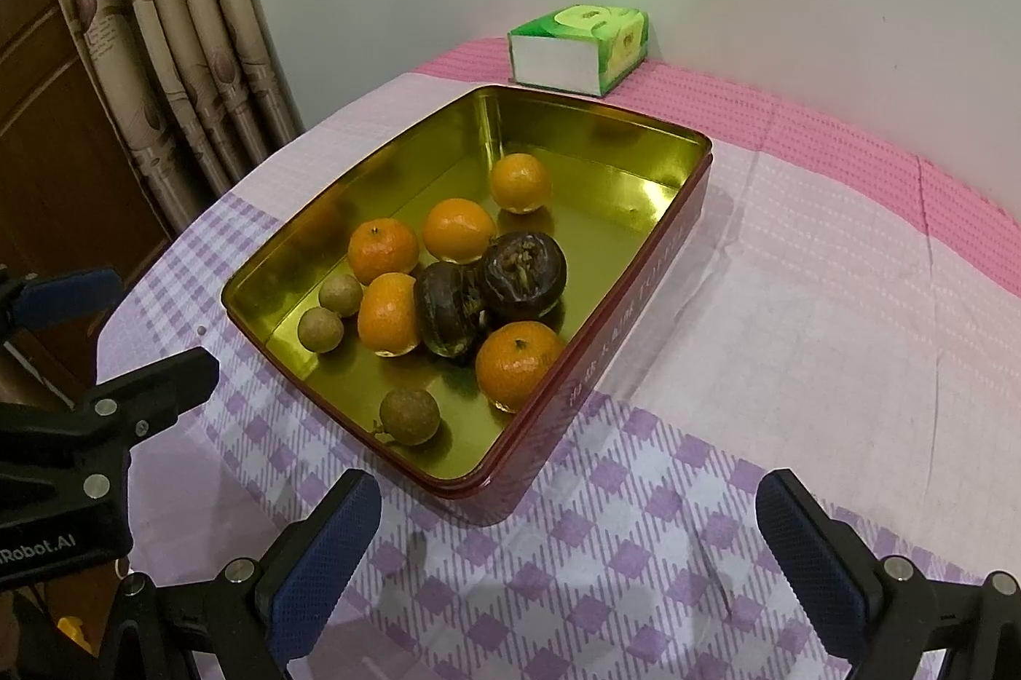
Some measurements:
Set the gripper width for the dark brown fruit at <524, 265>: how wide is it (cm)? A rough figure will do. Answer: 4 cm
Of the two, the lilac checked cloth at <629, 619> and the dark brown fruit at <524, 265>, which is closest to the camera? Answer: the lilac checked cloth
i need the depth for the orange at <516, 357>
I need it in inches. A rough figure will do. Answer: 7 in
